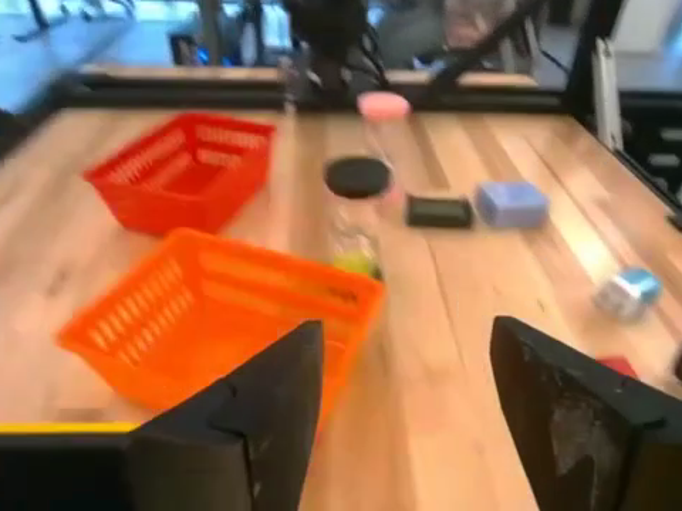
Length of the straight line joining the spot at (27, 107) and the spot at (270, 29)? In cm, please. about 270 cm
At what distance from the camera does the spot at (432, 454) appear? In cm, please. about 26 cm
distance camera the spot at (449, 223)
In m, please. about 0.43 m
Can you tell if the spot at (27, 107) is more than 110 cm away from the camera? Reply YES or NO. NO
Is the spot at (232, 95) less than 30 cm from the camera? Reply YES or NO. NO
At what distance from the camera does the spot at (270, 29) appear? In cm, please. about 298 cm
